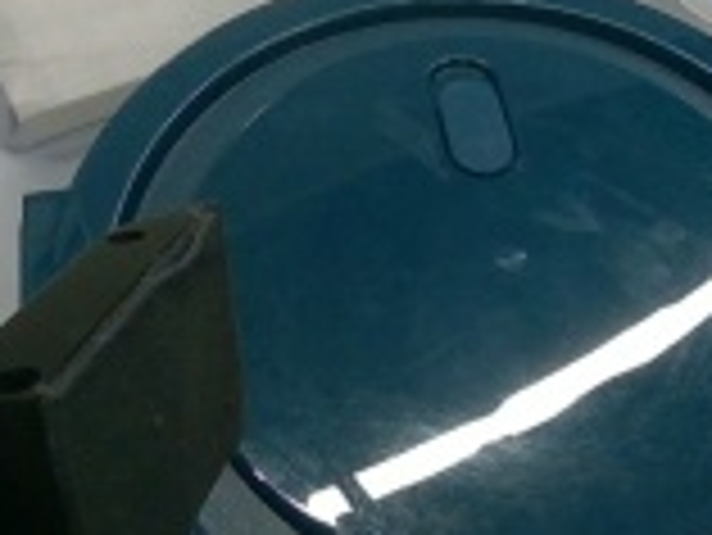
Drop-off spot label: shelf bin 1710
Tell me how far into the scene the point near (501,432) sits, measured from the camera. Round it. Use a full sentence.
Answer:
The point near (501,432) sits 6 in from the camera.
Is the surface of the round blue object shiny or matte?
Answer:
Shiny.
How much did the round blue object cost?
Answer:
Can't tell from the photo.
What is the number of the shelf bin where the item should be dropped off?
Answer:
The item should go in shelf bin 1710.
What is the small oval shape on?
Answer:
The round blue object.
How far away does the point at (6,165) sit from the point where this was shot? Round it. Use a full sentence.
Answer:
The camera is separated from the point at (6,165) by 10 in.
